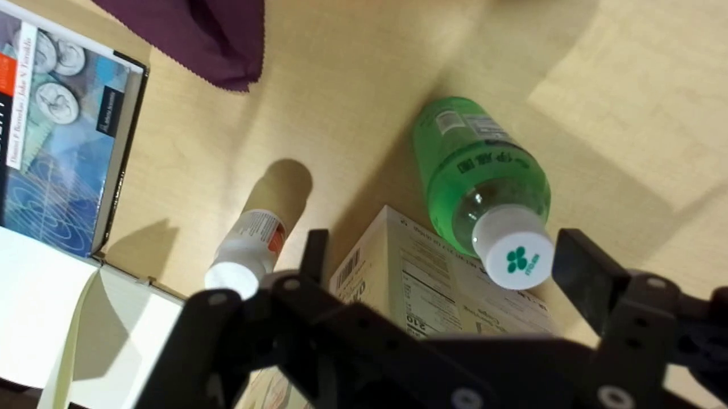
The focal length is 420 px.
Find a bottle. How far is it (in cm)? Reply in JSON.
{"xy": [484, 176], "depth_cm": 22.5}
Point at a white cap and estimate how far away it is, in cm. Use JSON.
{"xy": [512, 240], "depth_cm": 19.3}
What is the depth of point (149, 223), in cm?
42.0
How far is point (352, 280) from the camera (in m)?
0.36
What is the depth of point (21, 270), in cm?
44.6
